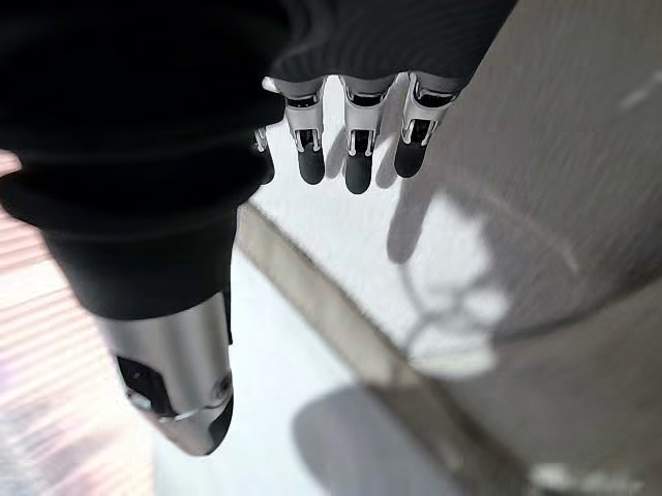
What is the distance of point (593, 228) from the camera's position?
7.90 inches

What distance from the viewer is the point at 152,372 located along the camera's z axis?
66 millimetres

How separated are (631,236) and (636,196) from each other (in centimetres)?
2.3

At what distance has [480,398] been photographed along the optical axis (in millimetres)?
243

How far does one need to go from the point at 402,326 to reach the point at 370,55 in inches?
8.55

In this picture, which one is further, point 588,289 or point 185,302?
point 588,289

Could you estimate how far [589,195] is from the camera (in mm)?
194

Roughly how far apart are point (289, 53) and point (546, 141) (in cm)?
20.2

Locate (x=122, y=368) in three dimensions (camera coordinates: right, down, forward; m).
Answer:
(-0.039, 0.021, 0.067)

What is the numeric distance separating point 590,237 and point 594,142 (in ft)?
0.184

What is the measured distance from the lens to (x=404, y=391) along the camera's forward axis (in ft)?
0.871

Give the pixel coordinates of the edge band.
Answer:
(341, 320)

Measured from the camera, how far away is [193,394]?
0.073m

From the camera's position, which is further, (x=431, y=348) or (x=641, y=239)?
(x=431, y=348)

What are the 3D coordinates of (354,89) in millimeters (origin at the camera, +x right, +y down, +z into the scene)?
(17, -74, 141)

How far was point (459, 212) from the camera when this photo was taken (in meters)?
0.224

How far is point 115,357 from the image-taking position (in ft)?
0.219

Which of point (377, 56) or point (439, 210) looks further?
point (439, 210)
